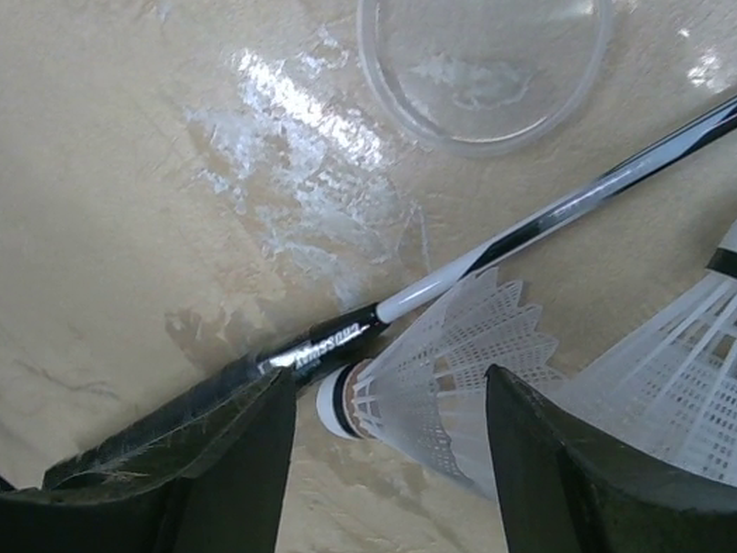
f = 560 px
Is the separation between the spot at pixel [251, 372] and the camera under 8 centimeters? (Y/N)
N
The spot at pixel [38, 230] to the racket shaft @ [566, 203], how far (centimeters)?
21.8 centimeters
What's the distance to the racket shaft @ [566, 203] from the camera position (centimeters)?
14.6 centimeters
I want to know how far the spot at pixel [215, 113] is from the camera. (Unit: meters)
0.192 meters
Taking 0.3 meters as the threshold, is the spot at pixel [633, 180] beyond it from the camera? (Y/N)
N
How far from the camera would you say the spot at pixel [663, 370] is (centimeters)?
12.7 centimeters
